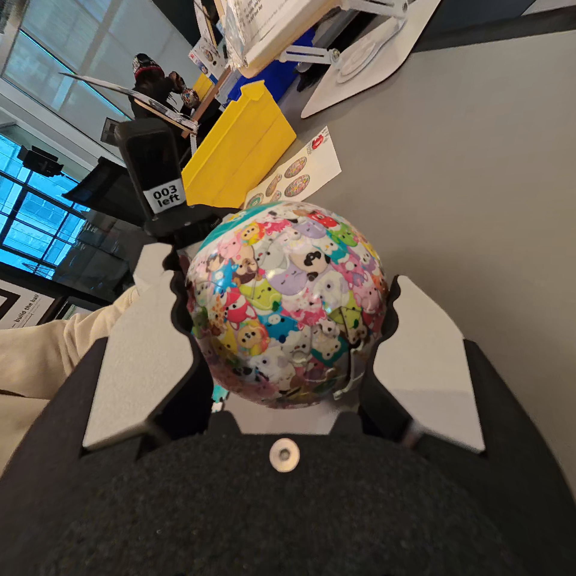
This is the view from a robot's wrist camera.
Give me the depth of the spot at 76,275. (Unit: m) 3.939 m
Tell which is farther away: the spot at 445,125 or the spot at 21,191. The spot at 21,191
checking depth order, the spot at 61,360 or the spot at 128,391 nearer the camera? The spot at 128,391
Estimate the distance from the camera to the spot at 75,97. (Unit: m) 3.813 m
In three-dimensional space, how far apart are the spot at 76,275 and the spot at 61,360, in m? 4.687 m
